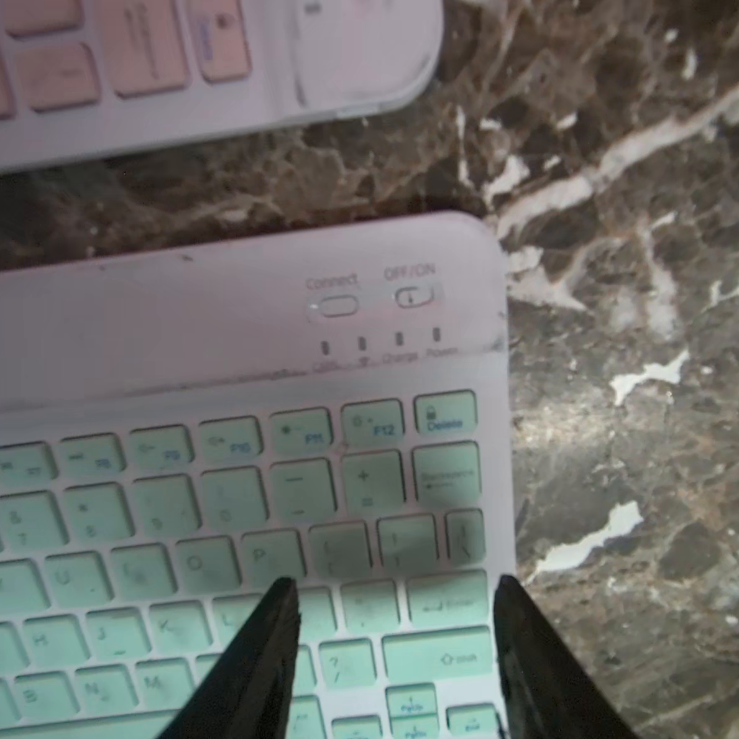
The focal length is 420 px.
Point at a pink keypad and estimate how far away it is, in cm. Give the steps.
Position in the image: (56, 68)
Edge pixels: (20, 82), (95, 69)
Span in the image = √((95 − 20)² + (82 − 69)²) = 76 px
Physical span ≈ 1.6 cm
Distance from the camera = focal length × physical span / span in the image = 420 × 1.6 / 76 = 8.8 cm
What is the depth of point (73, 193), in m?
0.091
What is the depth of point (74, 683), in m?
0.121
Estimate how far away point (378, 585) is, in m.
0.113
